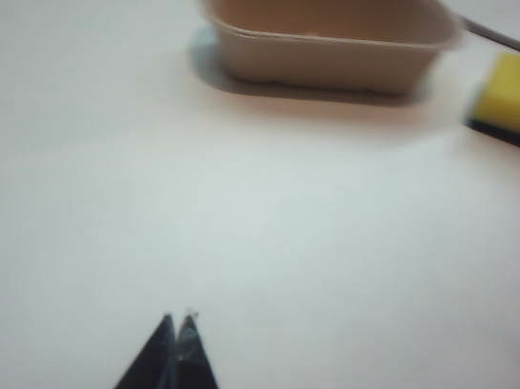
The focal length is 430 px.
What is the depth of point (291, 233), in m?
0.229
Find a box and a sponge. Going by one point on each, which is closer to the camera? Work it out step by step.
Box: pixel (329, 30), depth ≈ 37.0 cm
Sponge: pixel (501, 95), depth ≈ 28.5 cm
Depths: 28.5 < 37.0
Closer to the camera: sponge
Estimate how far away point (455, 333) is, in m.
0.195
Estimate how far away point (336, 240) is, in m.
0.228
